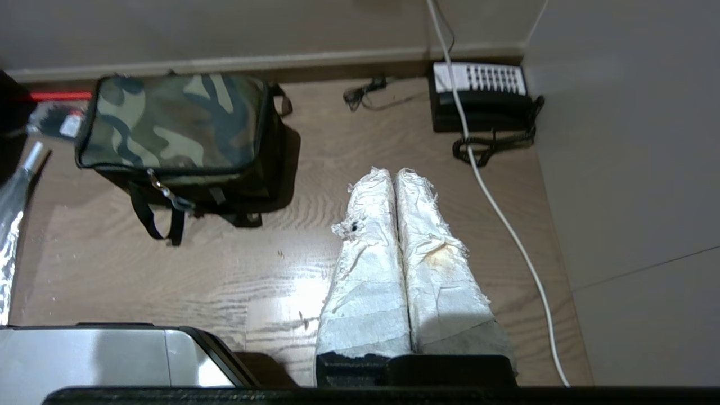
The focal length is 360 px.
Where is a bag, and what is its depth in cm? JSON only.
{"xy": [181, 136], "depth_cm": 61.7}
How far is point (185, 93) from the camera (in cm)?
64.2
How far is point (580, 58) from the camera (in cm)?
60.7
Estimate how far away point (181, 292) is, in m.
0.69
